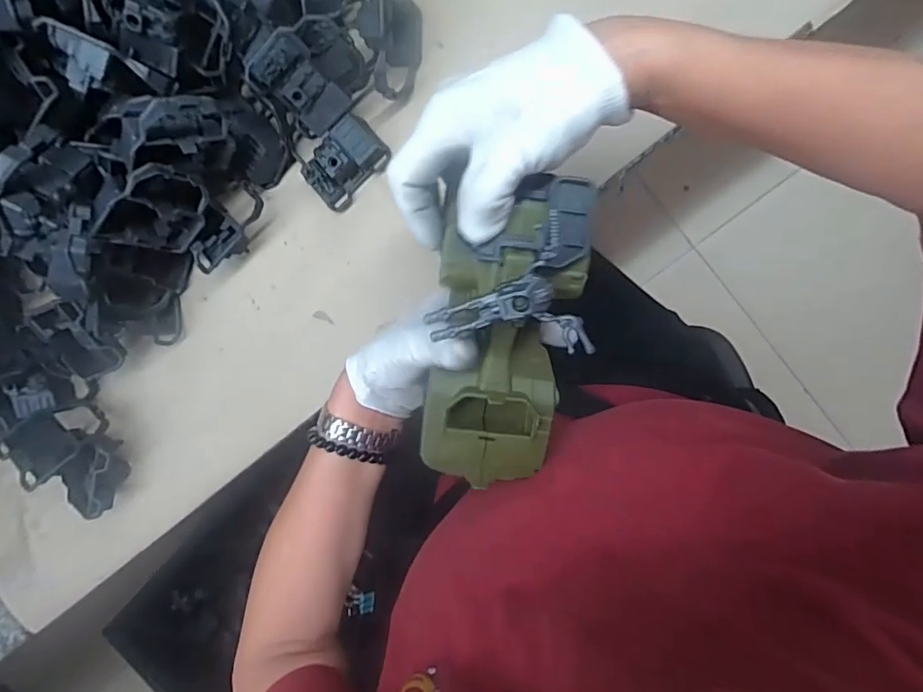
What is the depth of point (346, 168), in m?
0.401
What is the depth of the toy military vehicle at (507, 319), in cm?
29.0
